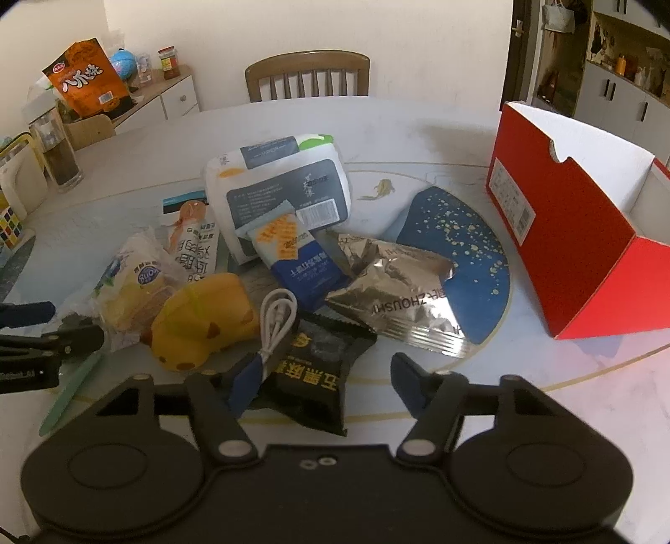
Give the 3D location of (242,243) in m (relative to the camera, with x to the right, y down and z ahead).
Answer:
(-0.068, -0.034, 0.237)

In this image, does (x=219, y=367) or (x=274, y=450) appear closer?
(x=274, y=450)

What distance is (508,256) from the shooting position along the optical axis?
0.810ft

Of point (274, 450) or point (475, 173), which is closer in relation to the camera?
point (274, 450)

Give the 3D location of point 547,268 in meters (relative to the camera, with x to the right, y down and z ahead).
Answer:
(0.172, -0.015, 0.201)

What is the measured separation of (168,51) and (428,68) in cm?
101.5

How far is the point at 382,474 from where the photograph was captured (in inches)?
1.96

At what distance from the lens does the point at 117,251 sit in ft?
0.915

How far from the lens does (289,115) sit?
48.2 cm

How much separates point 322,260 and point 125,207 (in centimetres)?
29.7

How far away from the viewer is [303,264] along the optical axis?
0.213 meters

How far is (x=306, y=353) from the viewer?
15.4 centimetres

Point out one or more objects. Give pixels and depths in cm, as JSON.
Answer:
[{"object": "black snack packet", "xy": [318, 377], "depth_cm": 14.9}]

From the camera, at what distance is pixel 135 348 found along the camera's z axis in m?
0.203

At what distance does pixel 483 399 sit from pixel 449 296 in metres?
0.153

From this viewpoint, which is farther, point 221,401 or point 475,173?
point 475,173

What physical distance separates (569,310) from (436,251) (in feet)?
0.401

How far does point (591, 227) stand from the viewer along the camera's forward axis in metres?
0.145
